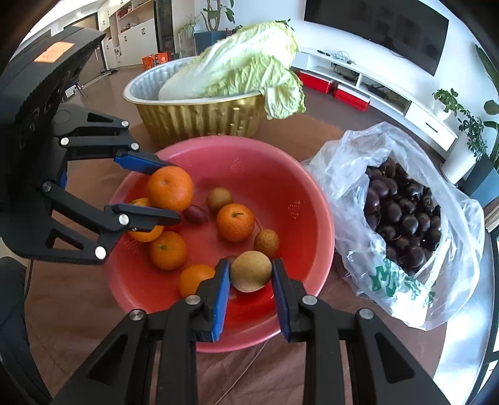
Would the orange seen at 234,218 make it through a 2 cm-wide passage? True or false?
false

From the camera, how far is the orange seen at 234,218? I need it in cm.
17.5 cm

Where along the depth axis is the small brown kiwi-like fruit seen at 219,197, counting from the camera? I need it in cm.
19.3 cm

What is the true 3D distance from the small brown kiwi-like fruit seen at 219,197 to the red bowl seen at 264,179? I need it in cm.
5.0 cm

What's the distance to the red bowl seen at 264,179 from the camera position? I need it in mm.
196 mm

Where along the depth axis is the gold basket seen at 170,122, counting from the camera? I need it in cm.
20.1 cm

